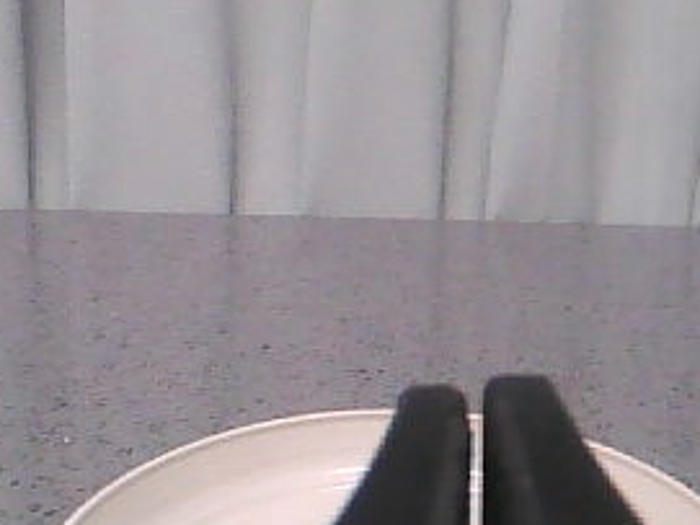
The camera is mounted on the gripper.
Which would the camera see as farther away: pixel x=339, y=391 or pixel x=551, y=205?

pixel x=551, y=205

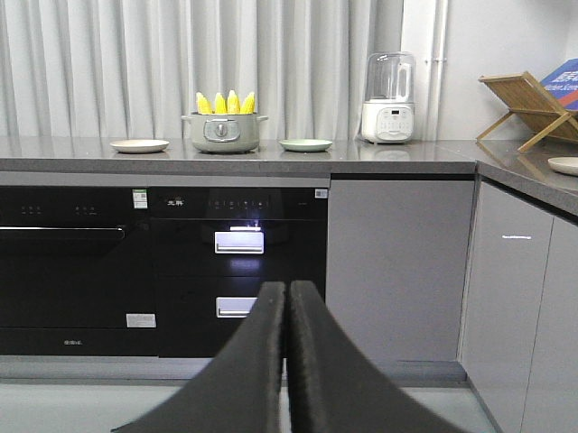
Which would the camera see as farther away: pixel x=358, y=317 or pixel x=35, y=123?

pixel x=35, y=123

